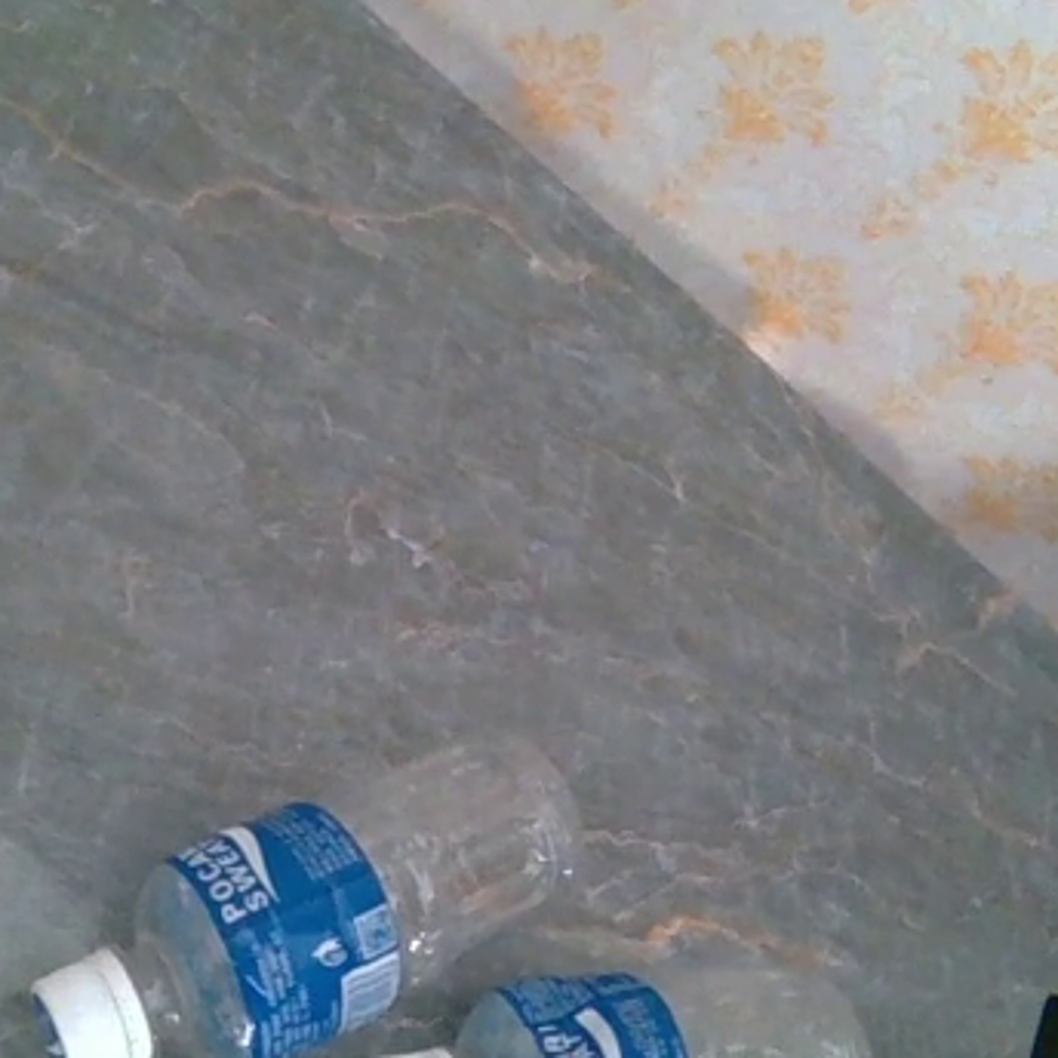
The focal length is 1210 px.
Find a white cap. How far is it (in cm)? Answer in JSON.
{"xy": [90, 1001], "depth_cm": 30.1}
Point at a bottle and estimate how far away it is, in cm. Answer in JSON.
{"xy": [281, 933], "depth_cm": 30.9}
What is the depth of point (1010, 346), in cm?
51.7
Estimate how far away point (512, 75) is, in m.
0.539
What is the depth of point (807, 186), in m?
0.510
